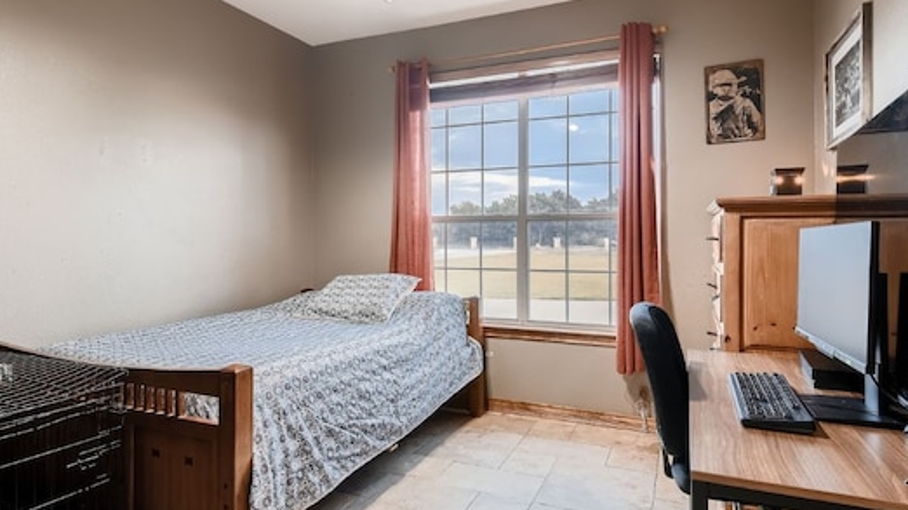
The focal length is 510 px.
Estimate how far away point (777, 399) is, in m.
1.345
